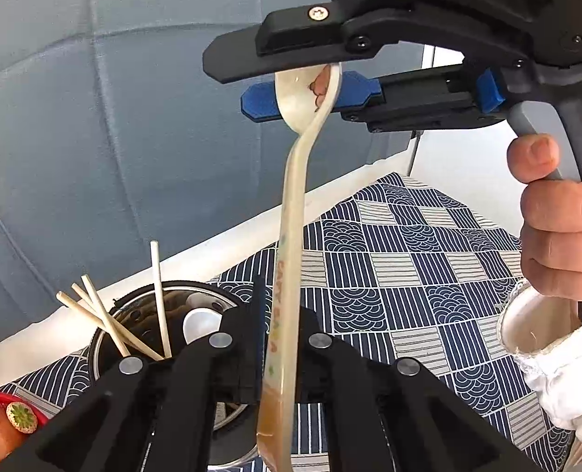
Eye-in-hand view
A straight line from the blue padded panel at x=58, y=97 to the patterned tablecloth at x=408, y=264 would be 51.2 cm long.
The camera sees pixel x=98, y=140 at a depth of 23.1 cm.
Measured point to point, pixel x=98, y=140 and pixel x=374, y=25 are 28.1 cm apart.
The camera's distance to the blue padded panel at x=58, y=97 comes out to 17.6 cm.
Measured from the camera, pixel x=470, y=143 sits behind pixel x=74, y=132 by 50.0 cm.
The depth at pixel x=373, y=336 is 33.4 cm.
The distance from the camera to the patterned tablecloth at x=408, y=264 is 43.8 cm.
